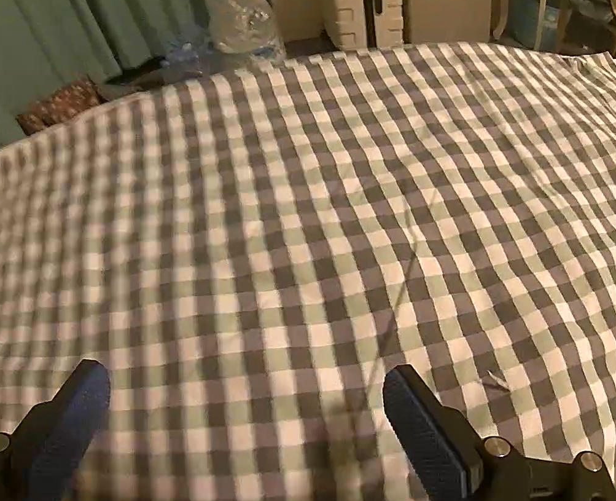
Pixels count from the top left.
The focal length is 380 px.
Does point (527, 415) sit beyond the 7.3 centimetres mark from the camera?
yes

how far is it point (570, 276) to point (400, 241)
A rough figure will do.
10 centimetres

Let me know whether point (173, 177) is farther from the camera than 10 centimetres.
yes

Who is nearer to the camera, point (159, 294) or point (547, 366)?
point (547, 366)

I'd like to know the distance between point (335, 290) and point (159, 294). A rough figure will do.
9 centimetres

Tell me the distance between the camera and point (400, 241). A rough figure will do.
19 centimetres

